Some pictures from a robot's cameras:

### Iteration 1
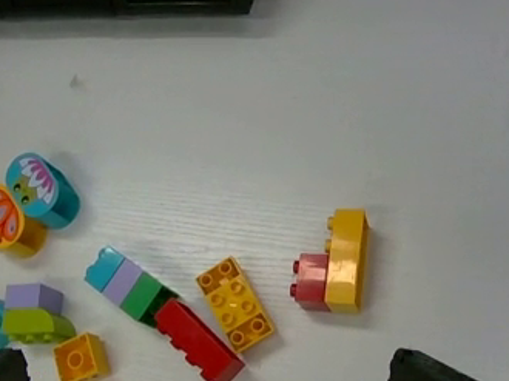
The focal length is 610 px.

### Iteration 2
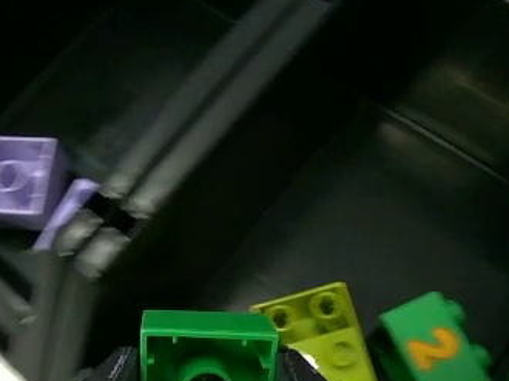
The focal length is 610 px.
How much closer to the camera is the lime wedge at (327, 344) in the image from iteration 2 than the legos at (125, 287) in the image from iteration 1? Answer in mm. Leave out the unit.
239
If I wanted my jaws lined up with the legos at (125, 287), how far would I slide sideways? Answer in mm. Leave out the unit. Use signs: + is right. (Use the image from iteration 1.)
-58
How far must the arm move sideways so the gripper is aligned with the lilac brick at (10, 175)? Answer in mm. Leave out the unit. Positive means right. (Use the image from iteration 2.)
-74
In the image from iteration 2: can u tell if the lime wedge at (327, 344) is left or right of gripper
right
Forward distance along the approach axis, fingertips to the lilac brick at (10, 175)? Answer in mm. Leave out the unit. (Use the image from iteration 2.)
97
